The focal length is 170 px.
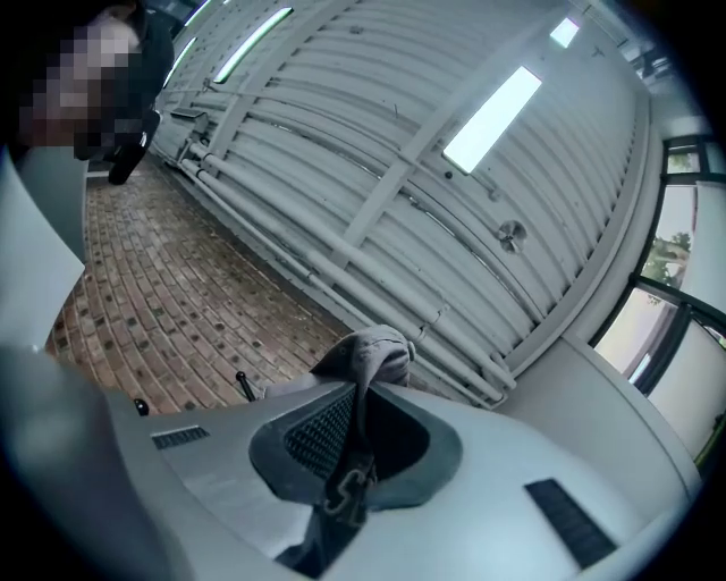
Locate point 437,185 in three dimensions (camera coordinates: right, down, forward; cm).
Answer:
(54.1, -79.0, 110.0)

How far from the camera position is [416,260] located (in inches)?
51.99

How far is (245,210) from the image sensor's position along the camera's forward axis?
1028 mm

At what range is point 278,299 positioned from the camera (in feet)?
3.089

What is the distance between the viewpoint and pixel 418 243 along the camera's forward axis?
1282mm

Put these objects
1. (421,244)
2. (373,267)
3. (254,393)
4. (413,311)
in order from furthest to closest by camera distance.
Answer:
(421,244), (413,311), (373,267), (254,393)

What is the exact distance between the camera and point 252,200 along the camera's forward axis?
1.153 metres

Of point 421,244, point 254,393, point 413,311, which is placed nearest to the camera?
point 254,393

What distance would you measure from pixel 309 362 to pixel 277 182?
5.076 feet

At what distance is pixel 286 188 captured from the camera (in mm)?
1325

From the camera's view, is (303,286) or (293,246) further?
(303,286)

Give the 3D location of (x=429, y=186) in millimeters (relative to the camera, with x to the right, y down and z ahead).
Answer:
(483, -782, 1115)

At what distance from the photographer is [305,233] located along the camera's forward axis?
4.008 ft

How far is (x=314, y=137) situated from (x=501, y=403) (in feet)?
9.444

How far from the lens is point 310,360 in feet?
2.514

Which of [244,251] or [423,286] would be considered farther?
[423,286]

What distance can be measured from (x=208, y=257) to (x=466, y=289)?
1.861 metres

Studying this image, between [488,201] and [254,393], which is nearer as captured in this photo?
[254,393]

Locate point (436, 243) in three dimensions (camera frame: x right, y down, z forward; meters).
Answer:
(0.561, -0.379, 1.257)

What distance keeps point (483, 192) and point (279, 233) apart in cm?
150.7

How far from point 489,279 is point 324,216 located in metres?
1.475

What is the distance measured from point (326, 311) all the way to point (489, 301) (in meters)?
1.356

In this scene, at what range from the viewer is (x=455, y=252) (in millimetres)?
1248
